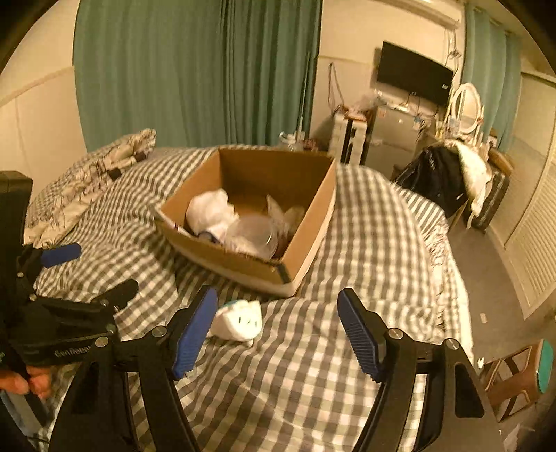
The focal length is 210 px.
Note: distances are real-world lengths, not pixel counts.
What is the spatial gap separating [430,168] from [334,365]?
3.658 ft

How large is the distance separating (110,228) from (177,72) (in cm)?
141.9

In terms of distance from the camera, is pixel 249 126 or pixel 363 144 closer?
pixel 363 144

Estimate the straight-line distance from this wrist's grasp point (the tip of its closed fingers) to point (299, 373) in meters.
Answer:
0.097

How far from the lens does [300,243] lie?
0.744 ft

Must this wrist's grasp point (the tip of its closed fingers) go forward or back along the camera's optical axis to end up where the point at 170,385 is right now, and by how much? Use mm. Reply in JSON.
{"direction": "back", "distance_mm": 80}

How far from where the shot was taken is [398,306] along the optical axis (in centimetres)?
21.3

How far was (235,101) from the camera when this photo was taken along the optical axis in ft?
6.258

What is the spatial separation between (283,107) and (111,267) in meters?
2.136

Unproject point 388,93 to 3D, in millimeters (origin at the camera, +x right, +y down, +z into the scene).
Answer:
(1004, -1270, 1446)

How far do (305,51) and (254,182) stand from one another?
196.2 cm

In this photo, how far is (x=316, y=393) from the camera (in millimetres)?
144

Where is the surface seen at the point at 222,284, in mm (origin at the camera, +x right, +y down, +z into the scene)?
(-85, 79, 318)

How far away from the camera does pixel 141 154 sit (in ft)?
1.667

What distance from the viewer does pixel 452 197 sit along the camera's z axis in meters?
0.804

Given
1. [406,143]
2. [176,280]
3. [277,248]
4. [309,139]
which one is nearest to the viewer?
[277,248]

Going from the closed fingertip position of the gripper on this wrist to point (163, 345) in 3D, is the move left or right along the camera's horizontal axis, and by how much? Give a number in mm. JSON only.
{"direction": "left", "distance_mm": 45}

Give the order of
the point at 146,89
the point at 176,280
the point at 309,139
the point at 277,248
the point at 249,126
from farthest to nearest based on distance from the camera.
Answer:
the point at 249,126 → the point at 309,139 → the point at 146,89 → the point at 176,280 → the point at 277,248

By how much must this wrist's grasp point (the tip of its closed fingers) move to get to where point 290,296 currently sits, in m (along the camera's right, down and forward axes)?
(0.016, 0.046, 0.144)

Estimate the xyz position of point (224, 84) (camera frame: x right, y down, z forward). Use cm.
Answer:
(-54.6, -152.6, 176.0)

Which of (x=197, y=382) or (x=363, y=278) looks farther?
(x=363, y=278)

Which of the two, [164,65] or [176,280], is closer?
[176,280]

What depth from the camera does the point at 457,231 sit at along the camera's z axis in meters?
1.512

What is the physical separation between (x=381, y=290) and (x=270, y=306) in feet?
0.466

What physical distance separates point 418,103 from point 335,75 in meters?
0.824

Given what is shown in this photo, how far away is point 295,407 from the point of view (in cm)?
13.6

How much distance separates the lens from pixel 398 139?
55.61 inches
